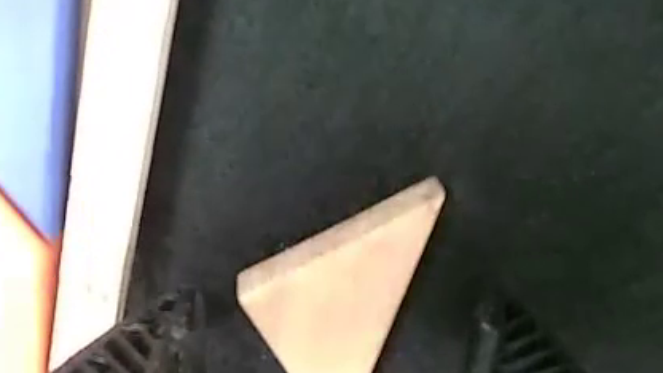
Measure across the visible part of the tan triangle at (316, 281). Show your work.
Actual span ≈ 2.2 cm
Edge pixels: (267, 260), (395, 315)
Span in the image = √((395 − 267)² + (315 − 260)²) = 139 px
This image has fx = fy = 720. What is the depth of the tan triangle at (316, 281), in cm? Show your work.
Depth = focal length × actual span / span in the image = 720 × 2.2 / 139 = 11.4 cm
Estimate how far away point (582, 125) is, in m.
0.104
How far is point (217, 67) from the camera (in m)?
0.102
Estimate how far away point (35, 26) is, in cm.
9.3
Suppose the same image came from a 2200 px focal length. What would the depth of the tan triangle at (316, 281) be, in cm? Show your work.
Depth = focal length × actual span / span in the image = 2200 × 2.2 / 139 = 34.8 cm
